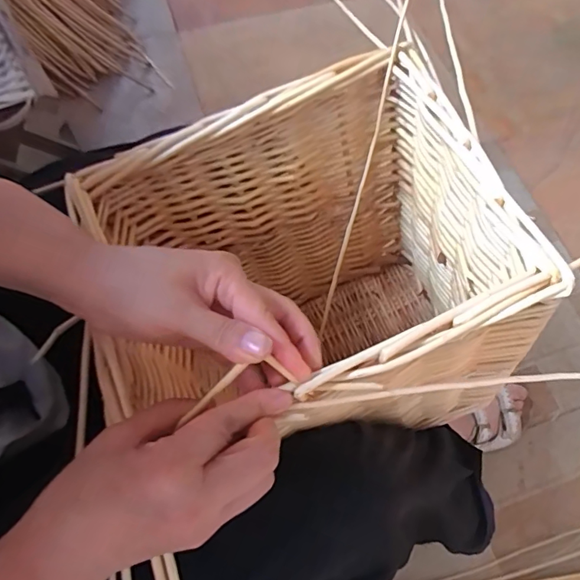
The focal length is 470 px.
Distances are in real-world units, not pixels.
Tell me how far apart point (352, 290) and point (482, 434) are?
0.279 m

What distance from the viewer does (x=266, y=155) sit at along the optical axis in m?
0.406

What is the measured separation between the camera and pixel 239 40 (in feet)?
3.972

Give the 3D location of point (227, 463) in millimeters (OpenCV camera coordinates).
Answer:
(-30, 86, 228)

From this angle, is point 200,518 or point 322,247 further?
point 322,247

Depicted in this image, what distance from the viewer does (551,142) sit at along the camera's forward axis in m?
1.067

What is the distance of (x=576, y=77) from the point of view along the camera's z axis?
1109 mm

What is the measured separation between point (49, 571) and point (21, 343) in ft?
0.761

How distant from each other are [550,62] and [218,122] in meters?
1.135

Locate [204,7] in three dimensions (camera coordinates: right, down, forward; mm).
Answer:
(-209, -719, 1296)

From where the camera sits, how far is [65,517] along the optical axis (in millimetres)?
218

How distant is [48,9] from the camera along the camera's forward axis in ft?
3.452

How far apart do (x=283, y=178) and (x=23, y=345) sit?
0.255 meters

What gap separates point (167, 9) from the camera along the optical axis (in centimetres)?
126.5

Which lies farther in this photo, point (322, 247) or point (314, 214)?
point (322, 247)

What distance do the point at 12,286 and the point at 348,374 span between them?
20.1 centimetres

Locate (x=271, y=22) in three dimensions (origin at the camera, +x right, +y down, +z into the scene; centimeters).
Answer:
(-3.7, -68.1, 126.8)

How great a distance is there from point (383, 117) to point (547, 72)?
1.003 m

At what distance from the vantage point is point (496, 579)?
59.5 centimetres

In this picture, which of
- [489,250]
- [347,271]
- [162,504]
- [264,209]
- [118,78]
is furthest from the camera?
[118,78]

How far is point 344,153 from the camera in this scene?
0.433 meters

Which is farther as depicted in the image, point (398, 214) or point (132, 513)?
point (398, 214)

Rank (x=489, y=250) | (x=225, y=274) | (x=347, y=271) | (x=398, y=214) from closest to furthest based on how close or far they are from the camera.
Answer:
(x=225, y=274) → (x=489, y=250) → (x=398, y=214) → (x=347, y=271)
